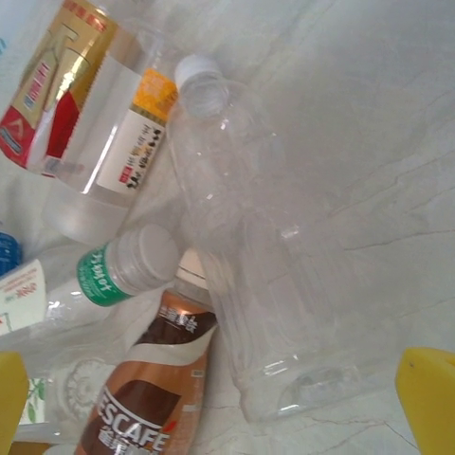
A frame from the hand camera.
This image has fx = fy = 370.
If the picture loses rows of pixels from its top, does the brown bottle at (142, 399) outlast the green-banded bottle at (95, 276)? Yes.
Someone named the side of the orange-tagged bottle at (132, 143) that the gold-and-red bottle at (48, 84) is on and got it wrong. Which side did they name, left or right? Right.
Claim one: the brown bottle at (142, 399) sits left of the bare bottle at (257, 266). Claim two: the brown bottle at (142, 399) sits right of the bare bottle at (257, 266). Which claim is false, the first claim or the second claim? The second claim.
Would choosing the green-banded bottle at (95, 276) be an error if the request was for whichever of the green-banded bottle at (95, 276) and the bare bottle at (257, 266) is further right in the image? Yes.
For someone standing in front of the camera and facing it, is the gold-and-red bottle at (48, 84) to their right or left? Right.
